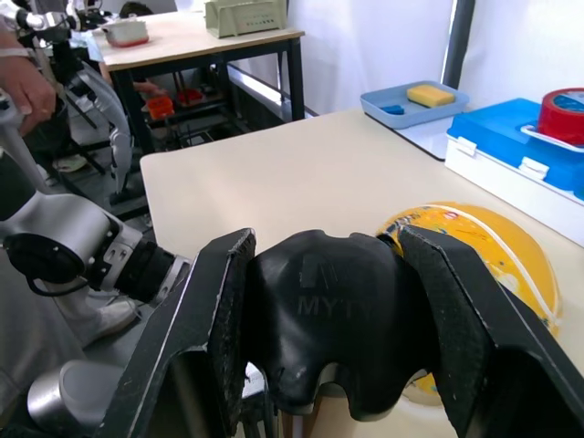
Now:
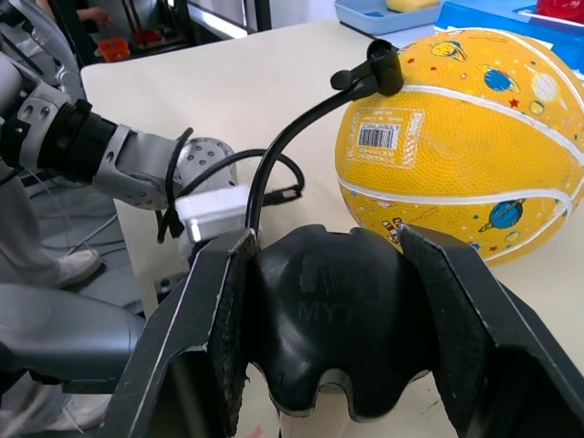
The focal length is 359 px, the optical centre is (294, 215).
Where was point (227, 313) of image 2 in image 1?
on the gripper
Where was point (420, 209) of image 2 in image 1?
hidden
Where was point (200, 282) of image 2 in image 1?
on the gripper
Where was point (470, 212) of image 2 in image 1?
hidden
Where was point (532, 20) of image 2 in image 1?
[531, 140]
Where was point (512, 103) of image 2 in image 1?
hidden
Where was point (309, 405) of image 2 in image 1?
on the gripper
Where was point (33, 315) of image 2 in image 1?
[95, 390]
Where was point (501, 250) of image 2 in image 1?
hidden
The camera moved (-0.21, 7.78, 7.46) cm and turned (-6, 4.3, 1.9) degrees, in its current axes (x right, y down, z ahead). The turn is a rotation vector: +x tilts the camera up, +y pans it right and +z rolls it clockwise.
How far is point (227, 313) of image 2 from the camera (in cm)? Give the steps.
In image 1: it moves with the camera, so can't triangulate
Depth by eye ≈ 6.9 cm
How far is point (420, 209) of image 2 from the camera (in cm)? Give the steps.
In image 1: hidden, so can't triangulate
Depth by eye ≈ 21.6 cm
